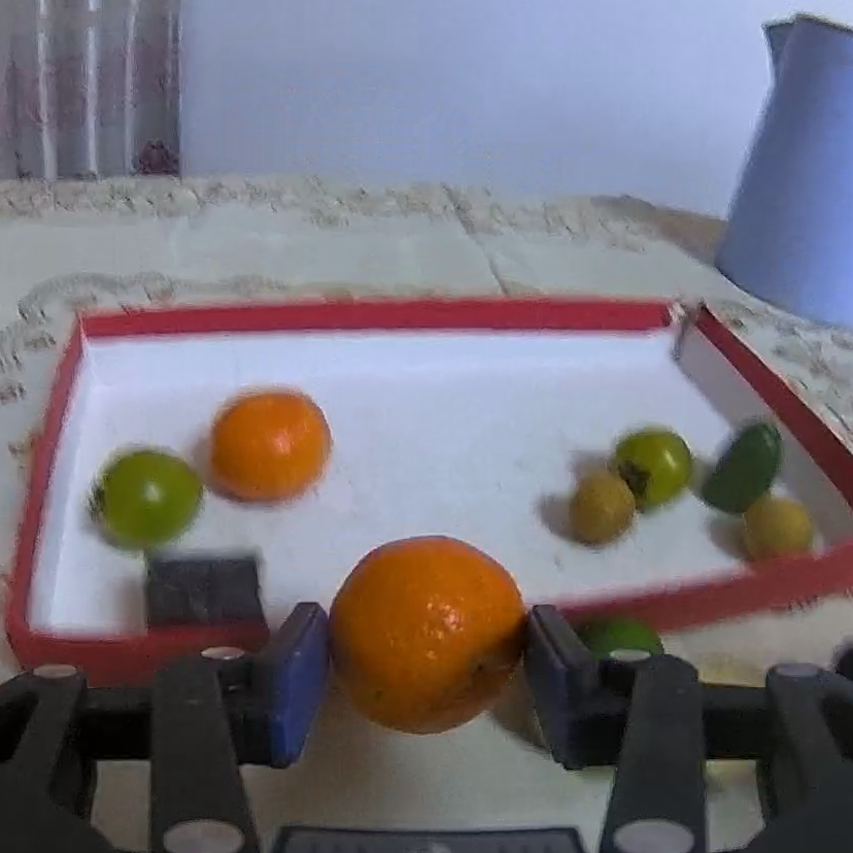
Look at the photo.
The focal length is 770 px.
[request] If this photo were printed on thin paper and held up to a light, would the dark green oval fruit near (746, 471) look to the right or left of the orange near (271, 438) when seen from the front?
[reply] right
[request] Which direction, left or right, in the image should the dark green oval fruit near (746, 471) be carried to place it onto the orange near (271, 438)?
[reply] left
[request] Rotate the picture 90 degrees anticlockwise: which edge, bottom or top, is the green tomato-like fruit near (144, 499) now closer to?
[reply] bottom
